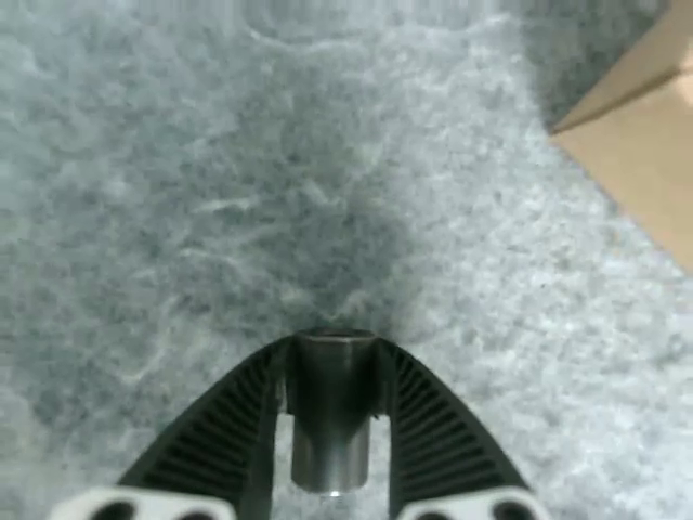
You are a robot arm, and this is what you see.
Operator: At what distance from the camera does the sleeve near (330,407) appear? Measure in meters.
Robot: around 0.109 m
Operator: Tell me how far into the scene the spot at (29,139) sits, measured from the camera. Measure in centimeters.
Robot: around 12.2 cm
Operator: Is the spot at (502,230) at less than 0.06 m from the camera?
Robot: nope
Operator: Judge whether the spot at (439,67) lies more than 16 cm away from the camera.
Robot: nope
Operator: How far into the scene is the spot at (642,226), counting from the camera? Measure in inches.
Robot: around 4.8 in
